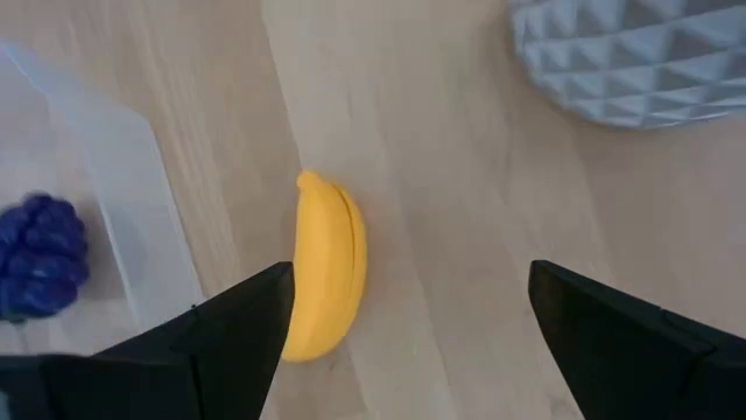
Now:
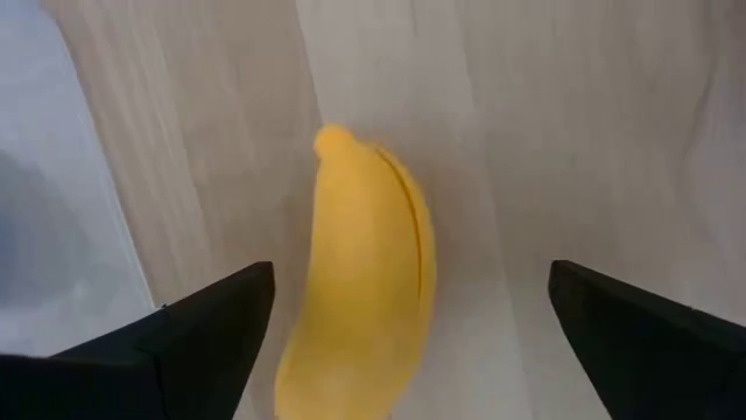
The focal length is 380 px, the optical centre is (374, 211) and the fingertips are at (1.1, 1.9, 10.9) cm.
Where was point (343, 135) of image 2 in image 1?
[313, 176]
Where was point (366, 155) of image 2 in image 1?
[327, 189]
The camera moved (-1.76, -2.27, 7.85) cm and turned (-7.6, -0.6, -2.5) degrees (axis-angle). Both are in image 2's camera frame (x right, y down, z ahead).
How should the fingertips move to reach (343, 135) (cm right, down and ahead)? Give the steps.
Match in image 1: (313, 176)
Lens distortion: small
Without the rotation = (313, 176) rotated by (7.6, 0.6, 2.5) degrees = (319, 122)
Disparity in x = 319 - 343 = -24 px
Pixels from centre = 319 - 374 = -55 px
Depth = (focal length × move right - pixels from centre × move ahead) / disparity = (380 × (-1.76) - (-55) × 7.85) / (-24) = (-668.8 - (-431.75)) / (-24) = -237.05 / (-24) = 9.9 cm
Right of the camera = (x - centre x) × depth / focal length = (343 - 374) × 9.9 / 380 = -0.8 cm
Down from the camera = (y - centre y) × depth / focal length = (135 - 211) × 9.9 / 380 = -2.0 cm
Offset = (right, down, depth) - fingertips = (-0.8, -2.0, 9.9) - (1.1, 1.9, 10.9) = (-1.9, -3.9, -1.0) cm
Between the fingers? no
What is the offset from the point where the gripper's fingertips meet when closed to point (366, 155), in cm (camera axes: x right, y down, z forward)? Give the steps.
Match in image 1: (327, 189)
Lens distortion: small
Without the rotation = (327, 189) rotated by (7.6, 0.6, 2.5) degrees = (332, 136)
Disparity in x = 332 - 366 = -34 px
Pixels from centre = 332 - 374 = -42 px
Depth = (focal length × move right - pixels from centre × move ahead) / disparity = (380 × (-1.76) - (-42) × 7.85) / (-34) = (-668.8 - (-329.7)) / (-34) = -339.1 / (-34) = 10.0 cm
Right of the camera = (x - centre x) × depth / focal length = (366 - 374) × 10.0 / 380 = -0.2 cm
Down from the camera = (y - centre y) × depth / focal length = (155 - 211) × 10.0 / 380 = -1.5 cm
Offset = (right, down, depth) - fingertips = (-0.2, -1.5, 10.0) - (1.1, 1.9, 10.9) = (-1.3, -3.4, -0.9) cm
Between the fingers? no
